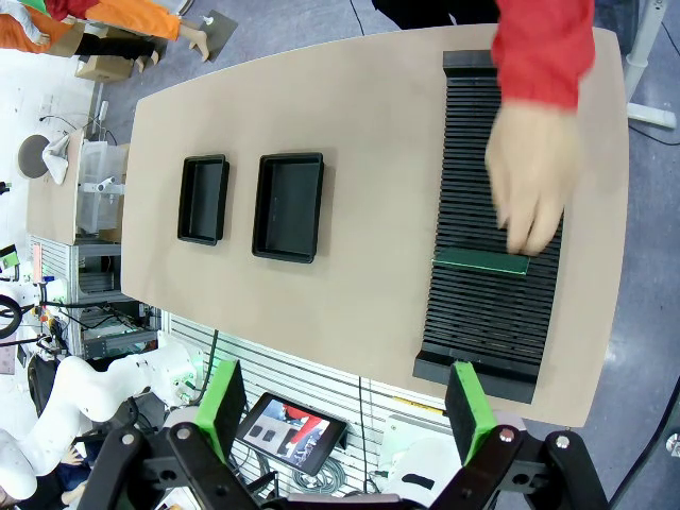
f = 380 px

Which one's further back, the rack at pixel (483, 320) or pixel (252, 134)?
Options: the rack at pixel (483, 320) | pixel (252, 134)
pixel (252, 134)
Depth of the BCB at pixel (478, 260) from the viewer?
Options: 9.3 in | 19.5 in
19.5 in
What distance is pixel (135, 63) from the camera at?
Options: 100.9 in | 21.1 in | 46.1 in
100.9 in
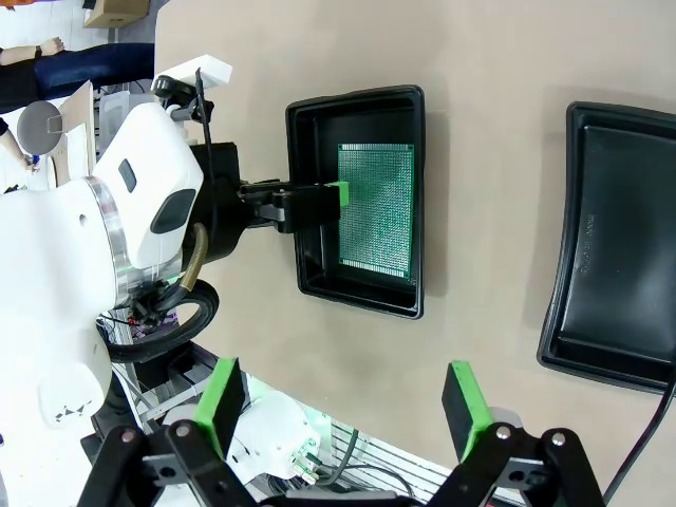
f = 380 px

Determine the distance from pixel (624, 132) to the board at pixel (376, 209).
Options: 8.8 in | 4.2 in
8.8 in
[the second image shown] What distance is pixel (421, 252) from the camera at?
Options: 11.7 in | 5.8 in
11.7 in
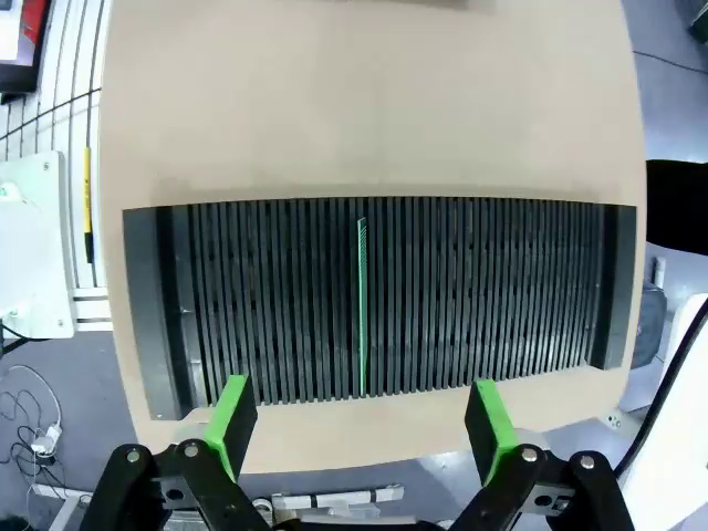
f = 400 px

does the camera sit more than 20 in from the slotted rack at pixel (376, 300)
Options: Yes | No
No
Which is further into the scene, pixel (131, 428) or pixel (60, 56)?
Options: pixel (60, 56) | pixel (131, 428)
pixel (131, 428)
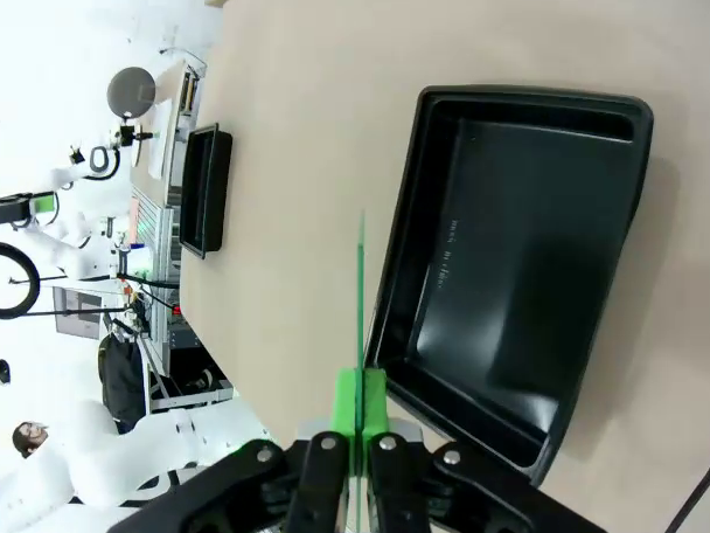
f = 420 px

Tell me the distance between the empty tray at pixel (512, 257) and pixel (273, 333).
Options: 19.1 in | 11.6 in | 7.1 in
11.6 in
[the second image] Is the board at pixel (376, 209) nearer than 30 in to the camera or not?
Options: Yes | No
Yes
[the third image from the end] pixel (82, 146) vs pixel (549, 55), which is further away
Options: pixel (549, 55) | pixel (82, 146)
pixel (82, 146)
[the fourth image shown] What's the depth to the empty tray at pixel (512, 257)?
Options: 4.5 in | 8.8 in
8.8 in
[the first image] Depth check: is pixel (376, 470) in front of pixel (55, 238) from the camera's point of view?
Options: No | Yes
Yes
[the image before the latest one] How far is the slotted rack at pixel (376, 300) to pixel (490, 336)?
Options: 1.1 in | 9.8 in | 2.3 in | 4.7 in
4.7 in
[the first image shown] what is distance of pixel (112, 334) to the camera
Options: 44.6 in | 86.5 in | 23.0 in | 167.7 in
86.5 in
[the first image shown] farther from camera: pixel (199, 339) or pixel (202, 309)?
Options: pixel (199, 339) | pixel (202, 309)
pixel (199, 339)
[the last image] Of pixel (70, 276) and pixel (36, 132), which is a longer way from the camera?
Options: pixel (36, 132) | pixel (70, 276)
pixel (36, 132)
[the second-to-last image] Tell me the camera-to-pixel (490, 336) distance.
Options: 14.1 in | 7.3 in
14.1 in
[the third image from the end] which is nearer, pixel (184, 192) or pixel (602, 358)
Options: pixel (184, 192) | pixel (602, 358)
pixel (184, 192)
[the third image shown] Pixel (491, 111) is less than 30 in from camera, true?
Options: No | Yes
Yes
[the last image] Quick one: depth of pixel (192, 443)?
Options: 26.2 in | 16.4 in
26.2 in
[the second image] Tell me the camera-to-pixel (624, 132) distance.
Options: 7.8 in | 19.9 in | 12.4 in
7.8 in
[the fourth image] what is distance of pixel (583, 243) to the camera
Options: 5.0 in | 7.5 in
7.5 in
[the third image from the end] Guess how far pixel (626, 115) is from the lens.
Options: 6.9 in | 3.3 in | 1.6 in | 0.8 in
6.9 in
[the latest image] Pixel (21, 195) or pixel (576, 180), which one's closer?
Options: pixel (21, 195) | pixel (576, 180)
pixel (576, 180)
